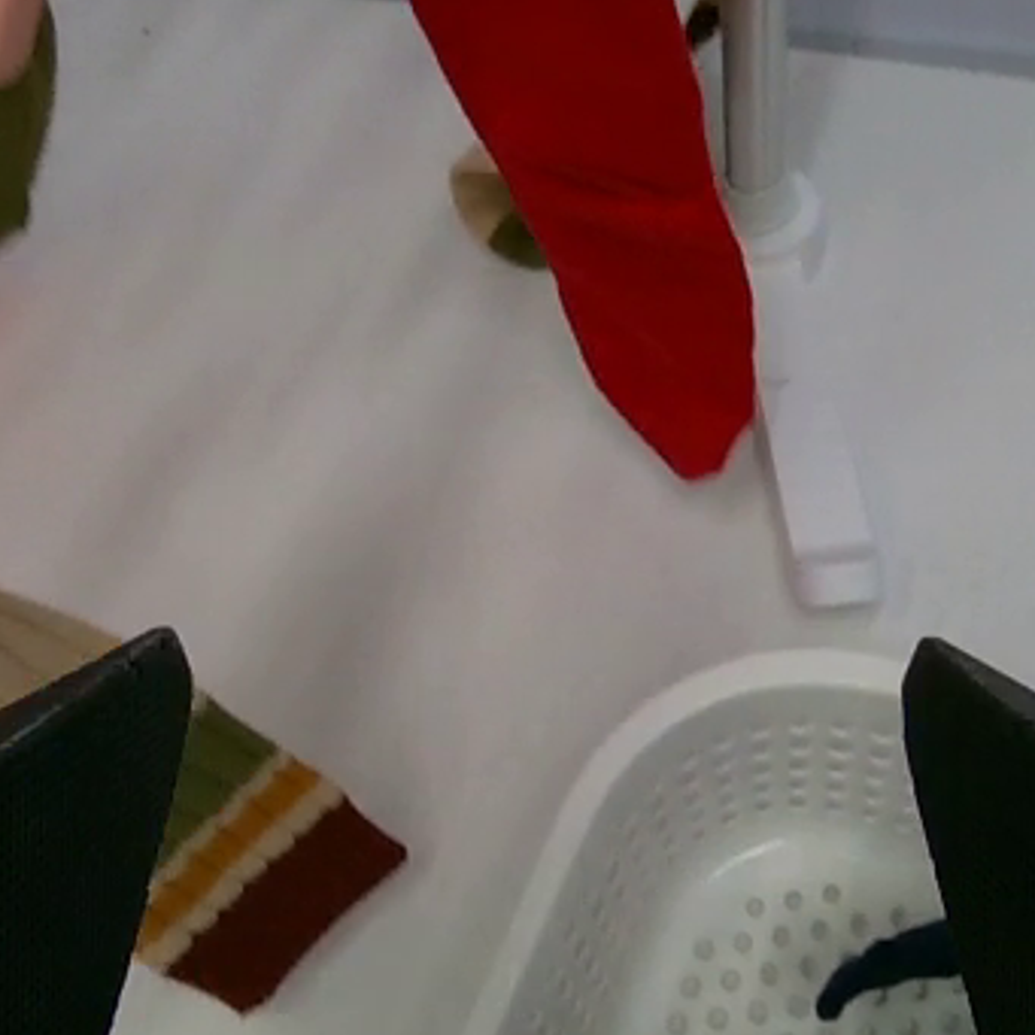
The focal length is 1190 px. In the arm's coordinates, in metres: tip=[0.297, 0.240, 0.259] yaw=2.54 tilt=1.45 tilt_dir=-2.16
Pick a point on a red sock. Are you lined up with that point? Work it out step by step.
Red sock: at (547, 13)
Where the gripper would land if lowered straight down: (679, 1029)
Offset right in the image ≈ -0.007 m
Offset up in the image ≈ 0.194 m
Image right, in the arm's axes = (cos(yaw), sin(yaw)) = (cos(2.54), sin(2.54)) = (-0.824, 0.566)
Image up, in the arm's axes = (-sin(yaw), cos(yaw)) = (-0.566, -0.824)
Move = offset right × image right + offset up × image up = -0.007 × (-0.824, 0.566) + 0.194 × (-0.566, -0.824) = (-0.104, -0.164) m
Target = tip + move = (0.297, 0.240) + (-0.104, -0.164) = (0.193, 0.076) m
Distance to move = √((-0.104)² + (-0.164)²) = 0.194 m
Lined up (within 0.02 m)? 0.194 ≥ 0.02, so no
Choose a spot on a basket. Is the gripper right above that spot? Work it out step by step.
Basket: at (736, 845)
Where the gripper would land if lowered straight down: (679, 1029)
Offset right in the image ≈ 0.021 m
Offset up in the image ≈ 0.054 m
Image right, in the arm's axes = (cos(yaw), sin(yaw)) = (cos(2.54), sin(2.54)) = (-0.824, 0.566)
Image up, in the arm's axes = (-sin(yaw), cos(yaw)) = (-0.566, -0.824)
Move = offset right × image right + offset up × image up = 0.021 × (-0.824, 0.566) + 0.054 × (-0.566, -0.824) = (-0.048, -0.033) m
Target = tip + move = (0.297, 0.240) + (-0.048, -0.033) = (0.249, 0.207) m
Distance to move = √((-0.048)² + (-0.033)²) = 0.058 m
Lined up (within 0.02 m)? 0.058 ≥ 0.02, so no
